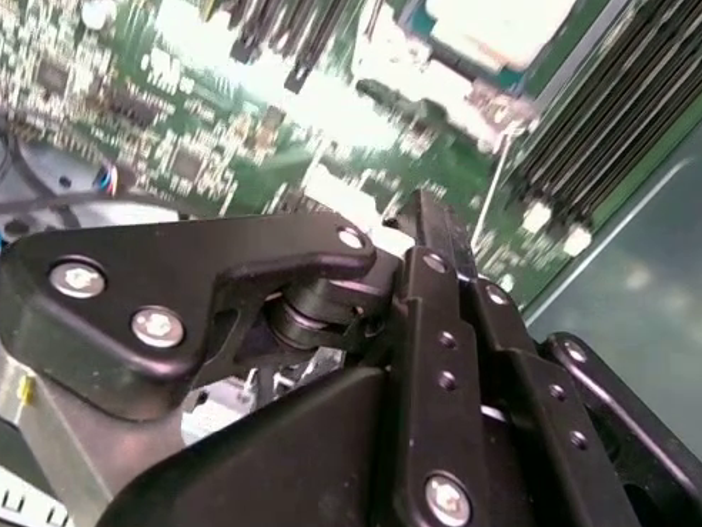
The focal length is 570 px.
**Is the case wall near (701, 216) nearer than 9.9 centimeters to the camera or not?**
no

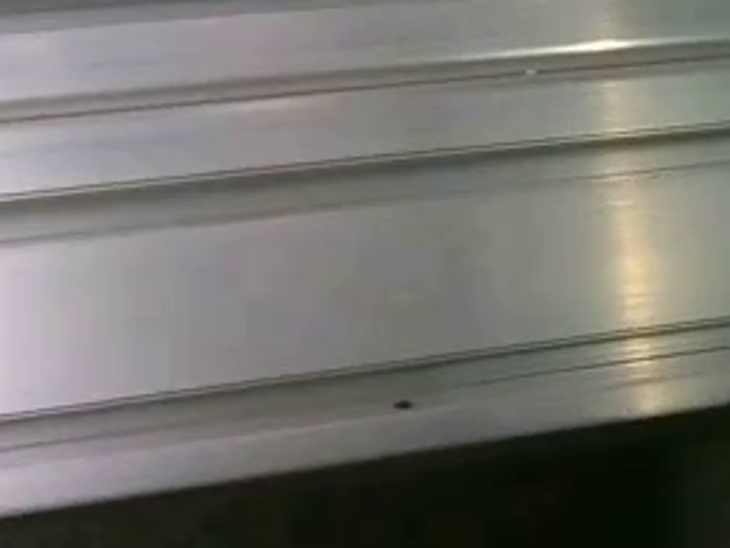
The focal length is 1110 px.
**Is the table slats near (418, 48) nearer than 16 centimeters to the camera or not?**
no

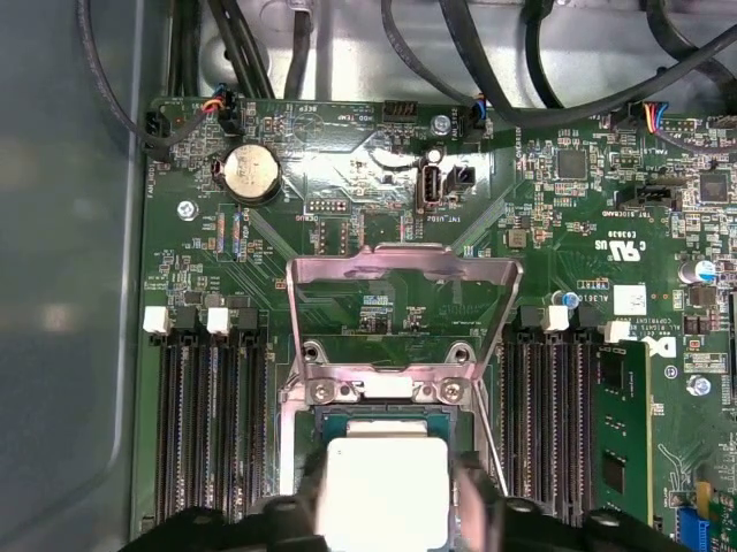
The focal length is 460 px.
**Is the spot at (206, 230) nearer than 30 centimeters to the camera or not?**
yes

